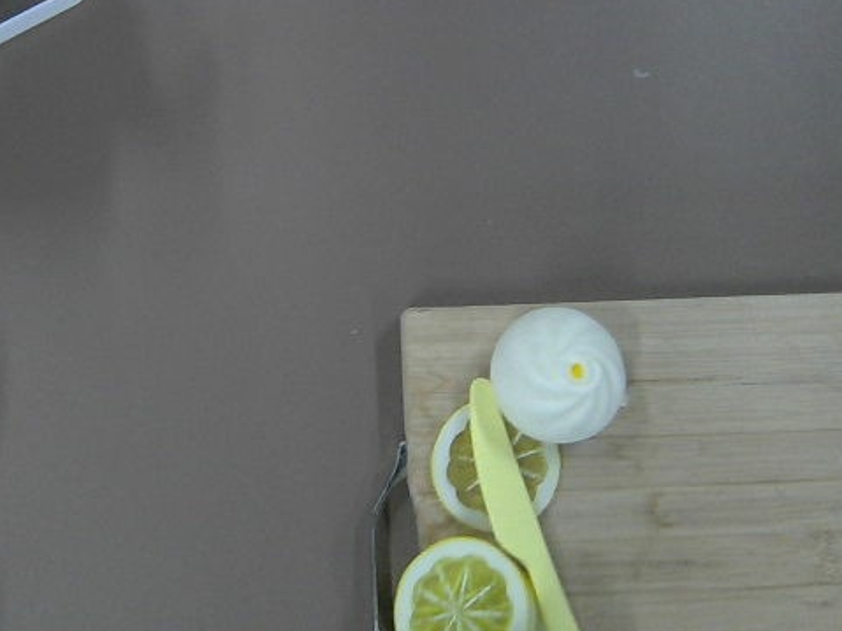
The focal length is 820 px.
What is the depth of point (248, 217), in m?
0.42
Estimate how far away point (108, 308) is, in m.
0.41
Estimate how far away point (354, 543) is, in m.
0.39
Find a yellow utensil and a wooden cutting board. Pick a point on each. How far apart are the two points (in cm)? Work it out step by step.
Yellow utensil: at (515, 522), depth ≈ 34.2 cm
Wooden cutting board: at (721, 514), depth ≈ 36.8 cm
Gap across the image ≈ 9.9 cm
Depth gap = 36.8 - 34.2 = 2.6 cm
Distance = √(gap across the image² + depth gap²) = √(9.9² + 2.6²) = 10.2 cm
